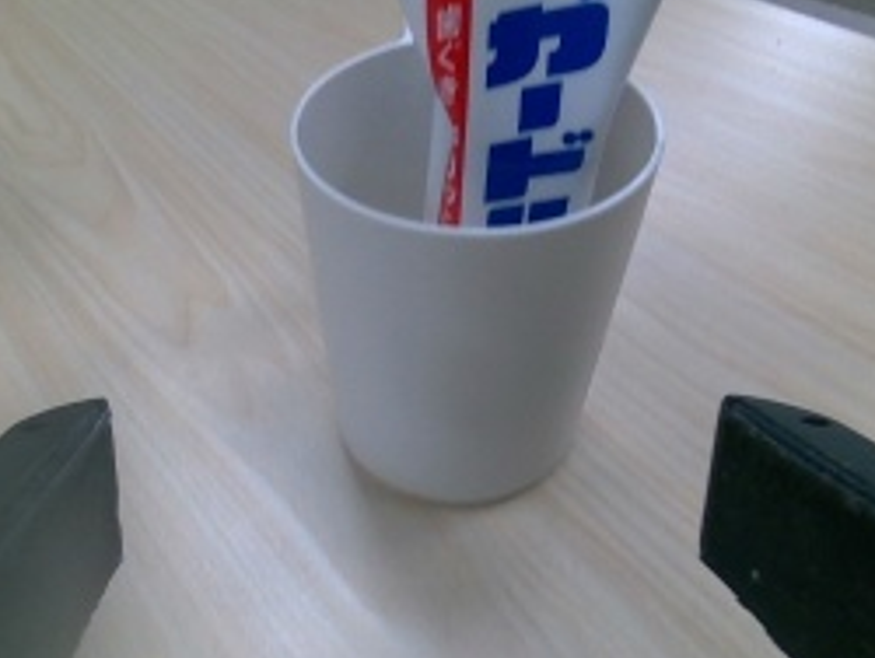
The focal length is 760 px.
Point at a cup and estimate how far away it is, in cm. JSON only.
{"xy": [463, 313], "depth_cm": 14.8}
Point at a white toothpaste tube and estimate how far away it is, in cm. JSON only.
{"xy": [530, 36], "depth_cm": 12.6}
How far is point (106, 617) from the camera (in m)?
0.194
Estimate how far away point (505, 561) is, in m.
0.196
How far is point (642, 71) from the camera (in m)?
0.360
